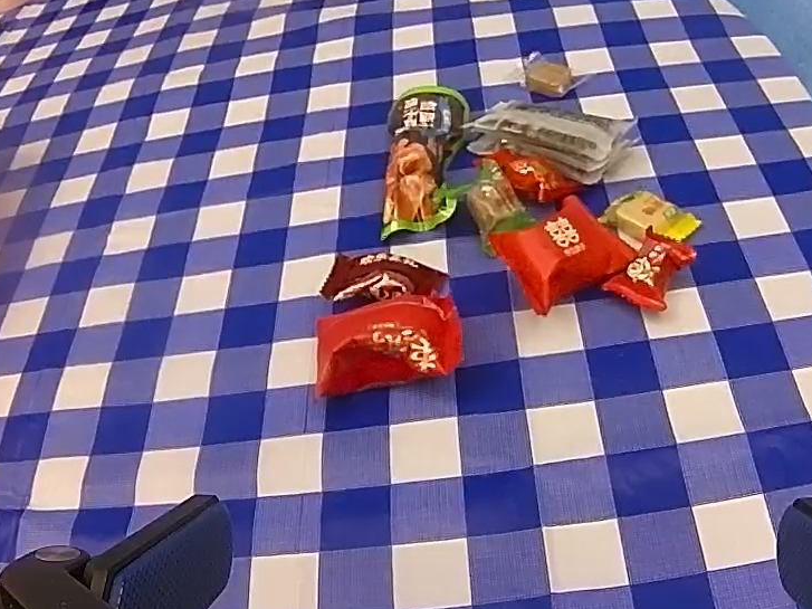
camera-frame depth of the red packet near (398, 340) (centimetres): 34
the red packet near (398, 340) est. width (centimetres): 4
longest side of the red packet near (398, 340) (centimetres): 6
